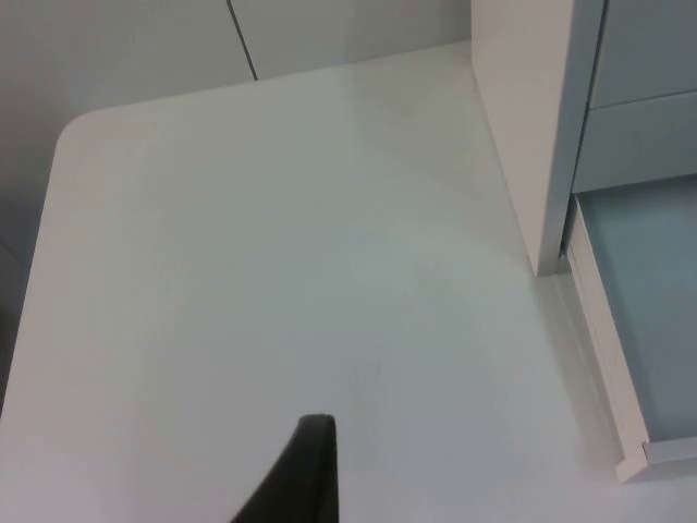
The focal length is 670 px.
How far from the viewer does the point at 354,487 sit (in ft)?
1.501

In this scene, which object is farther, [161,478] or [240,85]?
[240,85]

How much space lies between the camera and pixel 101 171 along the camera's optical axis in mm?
667

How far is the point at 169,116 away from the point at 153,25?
0.300ft

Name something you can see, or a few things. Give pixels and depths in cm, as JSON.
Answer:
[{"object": "cabinet", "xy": [523, 120], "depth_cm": 46.9}]

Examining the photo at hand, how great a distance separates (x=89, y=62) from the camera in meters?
0.667

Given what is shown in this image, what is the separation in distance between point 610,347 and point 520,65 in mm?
201

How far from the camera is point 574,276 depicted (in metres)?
0.501

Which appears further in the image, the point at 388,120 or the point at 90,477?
the point at 388,120

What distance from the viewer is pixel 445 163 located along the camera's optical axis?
23.67 inches

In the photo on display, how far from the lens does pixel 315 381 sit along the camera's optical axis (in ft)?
1.656

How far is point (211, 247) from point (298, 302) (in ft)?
0.341

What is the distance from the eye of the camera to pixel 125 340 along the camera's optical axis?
0.553 m

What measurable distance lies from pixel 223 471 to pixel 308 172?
28.1 centimetres

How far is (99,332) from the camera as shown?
561 millimetres

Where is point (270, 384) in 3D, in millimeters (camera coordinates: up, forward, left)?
(-85, 510, 63)

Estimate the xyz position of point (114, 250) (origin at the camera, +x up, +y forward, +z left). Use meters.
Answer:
(0.021, 0.608, 0.215)

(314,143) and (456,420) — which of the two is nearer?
(456,420)
